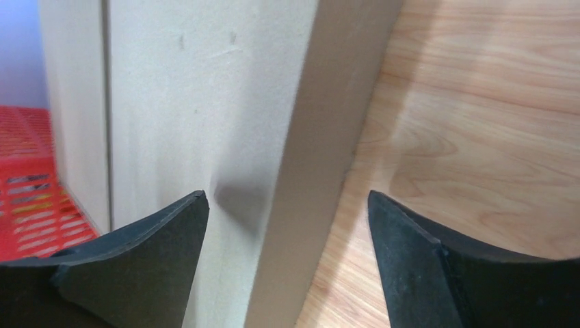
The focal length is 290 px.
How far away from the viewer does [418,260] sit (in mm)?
90

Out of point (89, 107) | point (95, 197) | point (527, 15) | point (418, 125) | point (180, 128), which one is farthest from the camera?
point (95, 197)

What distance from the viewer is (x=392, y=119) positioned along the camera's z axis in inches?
5.84

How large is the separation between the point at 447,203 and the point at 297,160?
0.075m

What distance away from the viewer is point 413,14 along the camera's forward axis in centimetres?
13.4

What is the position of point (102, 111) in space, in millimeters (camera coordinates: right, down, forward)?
(-158, -43, 250)

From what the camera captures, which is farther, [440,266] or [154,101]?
[154,101]

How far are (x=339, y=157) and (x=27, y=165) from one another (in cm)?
41.9

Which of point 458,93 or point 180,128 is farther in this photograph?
point 180,128

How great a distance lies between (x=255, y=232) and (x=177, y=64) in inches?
4.06

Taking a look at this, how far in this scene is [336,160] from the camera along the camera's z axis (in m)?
0.156

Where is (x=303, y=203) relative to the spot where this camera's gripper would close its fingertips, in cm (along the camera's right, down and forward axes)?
(1.4, 0.3, 0.1)

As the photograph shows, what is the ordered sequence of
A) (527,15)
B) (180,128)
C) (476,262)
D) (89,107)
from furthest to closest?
1. (89,107)
2. (180,128)
3. (527,15)
4. (476,262)

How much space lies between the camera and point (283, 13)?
11.2 centimetres

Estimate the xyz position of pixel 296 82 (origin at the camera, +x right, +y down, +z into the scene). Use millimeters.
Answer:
(4, -31, 112)

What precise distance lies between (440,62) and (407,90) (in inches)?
0.72

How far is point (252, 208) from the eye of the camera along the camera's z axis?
140 mm

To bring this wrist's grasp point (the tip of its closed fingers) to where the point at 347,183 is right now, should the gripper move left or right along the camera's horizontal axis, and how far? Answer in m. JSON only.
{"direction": "right", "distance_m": 0.041}

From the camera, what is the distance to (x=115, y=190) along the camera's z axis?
261mm

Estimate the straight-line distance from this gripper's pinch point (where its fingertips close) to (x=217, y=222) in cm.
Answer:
3.8

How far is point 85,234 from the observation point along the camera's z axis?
1.536ft

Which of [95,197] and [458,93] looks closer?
[458,93]

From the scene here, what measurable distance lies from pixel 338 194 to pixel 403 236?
0.075m

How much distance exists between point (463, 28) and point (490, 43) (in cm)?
1.3

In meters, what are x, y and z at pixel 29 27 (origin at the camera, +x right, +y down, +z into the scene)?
(-0.458, -0.240, 0.518)

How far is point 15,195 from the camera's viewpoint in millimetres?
372

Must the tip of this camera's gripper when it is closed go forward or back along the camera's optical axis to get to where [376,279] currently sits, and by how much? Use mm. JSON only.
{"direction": "forward", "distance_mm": 21}
